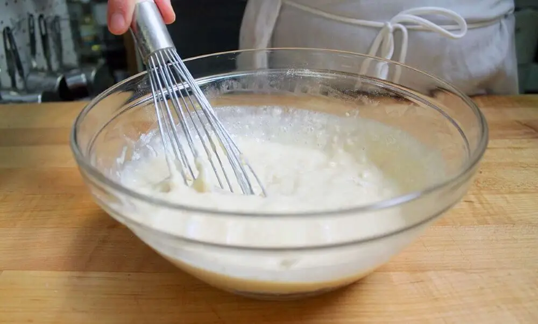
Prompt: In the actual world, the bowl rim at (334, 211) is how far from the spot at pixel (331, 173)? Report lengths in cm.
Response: Just about 16.9 centimeters.

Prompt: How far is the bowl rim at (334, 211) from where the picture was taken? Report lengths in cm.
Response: It's about 41.6 centimeters away.

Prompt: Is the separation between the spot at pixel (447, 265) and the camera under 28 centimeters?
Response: No.

